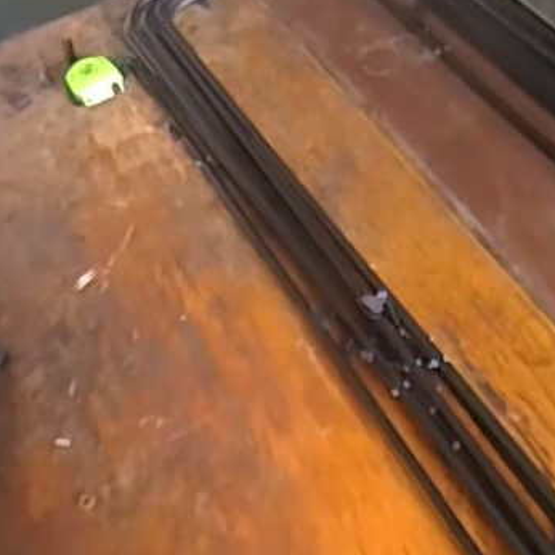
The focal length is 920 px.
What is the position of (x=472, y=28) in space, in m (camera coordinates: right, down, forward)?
(0.241, -0.309, 1.112)

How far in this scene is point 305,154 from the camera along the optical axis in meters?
1.031

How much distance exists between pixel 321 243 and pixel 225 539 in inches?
12.18

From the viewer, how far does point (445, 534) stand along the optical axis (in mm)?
744

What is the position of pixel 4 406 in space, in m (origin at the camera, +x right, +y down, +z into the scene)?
(-0.254, 0.120, 0.894)

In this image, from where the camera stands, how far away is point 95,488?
82.2 centimetres

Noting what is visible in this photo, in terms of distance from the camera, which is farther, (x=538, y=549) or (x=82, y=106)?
(x=82, y=106)

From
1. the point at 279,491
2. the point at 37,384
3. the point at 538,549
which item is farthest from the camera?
the point at 37,384

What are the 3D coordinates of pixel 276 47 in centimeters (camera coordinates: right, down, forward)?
(-0.1, -29.2, 116.2)

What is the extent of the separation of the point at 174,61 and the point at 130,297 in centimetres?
36.1

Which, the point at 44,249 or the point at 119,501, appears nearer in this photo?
the point at 119,501

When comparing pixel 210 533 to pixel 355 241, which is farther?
pixel 355 241

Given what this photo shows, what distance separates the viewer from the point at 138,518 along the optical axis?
2.616ft

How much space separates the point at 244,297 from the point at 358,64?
0.368 m

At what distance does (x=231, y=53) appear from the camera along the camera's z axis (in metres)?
1.164

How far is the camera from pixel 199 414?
854mm

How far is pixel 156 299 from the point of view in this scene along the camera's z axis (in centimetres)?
93.6

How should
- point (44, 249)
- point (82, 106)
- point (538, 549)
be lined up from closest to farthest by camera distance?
point (538, 549), point (44, 249), point (82, 106)

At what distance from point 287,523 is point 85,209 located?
435 mm

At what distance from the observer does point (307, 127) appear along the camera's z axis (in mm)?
1058

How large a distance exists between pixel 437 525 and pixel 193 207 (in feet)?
1.443

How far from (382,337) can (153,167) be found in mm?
374

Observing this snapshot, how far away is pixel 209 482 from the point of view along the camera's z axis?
0.810 m
